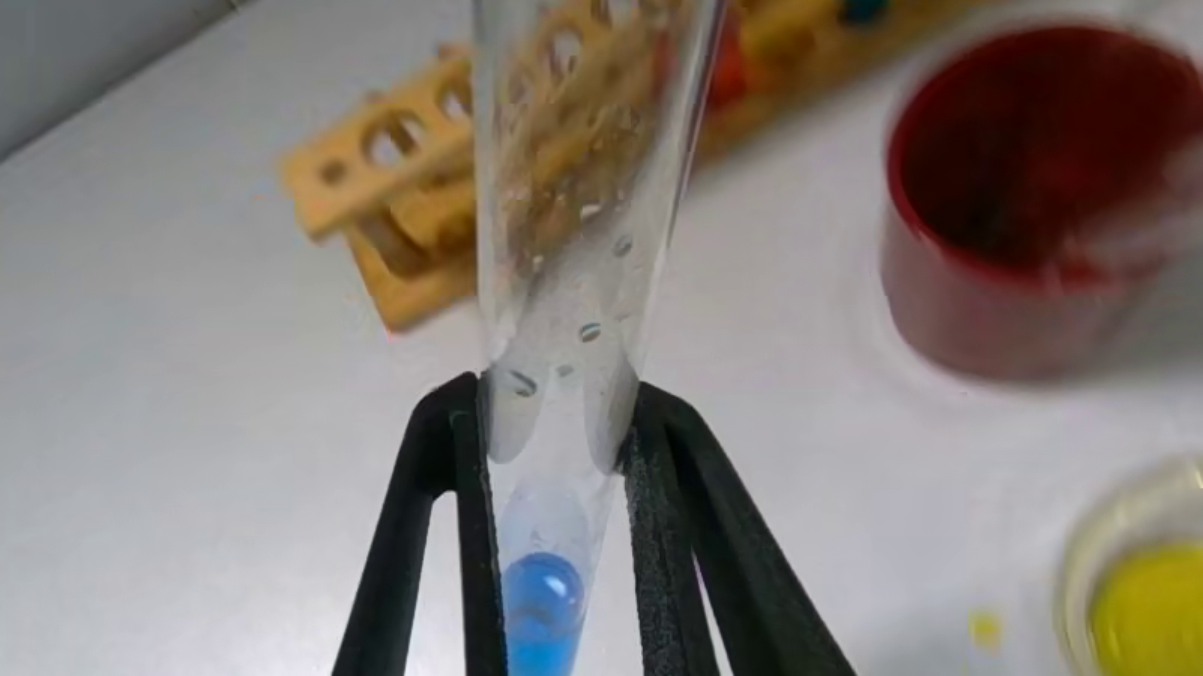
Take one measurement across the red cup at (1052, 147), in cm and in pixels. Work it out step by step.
Real size ~ 10.6 cm
Opposite edges: (946, 367), (1110, 28)
Size in the image = sqrt((1110 - 946)**2 + (367 - 28)**2) = 377 px
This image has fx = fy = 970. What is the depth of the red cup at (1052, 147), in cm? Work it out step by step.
Distance from the camera = focal length * real size / size in the image = 970 * 10.6 / 377 = 27.3 cm
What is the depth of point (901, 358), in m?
0.34
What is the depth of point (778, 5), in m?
0.38
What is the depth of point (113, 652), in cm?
41.3
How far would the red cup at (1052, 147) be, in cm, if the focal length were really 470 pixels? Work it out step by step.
Distance from the camera = focal length * real size / size in the image = 470 * 10.6 / 377 = 13.2 cm
